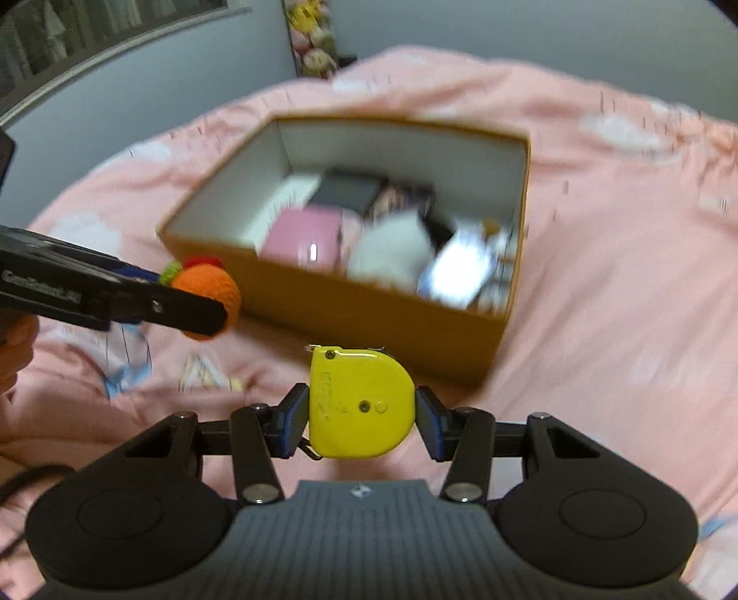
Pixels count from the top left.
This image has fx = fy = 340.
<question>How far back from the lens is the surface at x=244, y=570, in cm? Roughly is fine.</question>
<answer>4</answer>
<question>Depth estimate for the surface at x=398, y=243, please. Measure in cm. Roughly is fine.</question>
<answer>26</answer>
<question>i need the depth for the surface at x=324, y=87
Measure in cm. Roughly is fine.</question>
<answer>61</answer>
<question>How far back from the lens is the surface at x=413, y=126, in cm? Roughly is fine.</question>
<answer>31</answer>
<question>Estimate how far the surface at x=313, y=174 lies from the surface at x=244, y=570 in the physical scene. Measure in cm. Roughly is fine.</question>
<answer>43</answer>
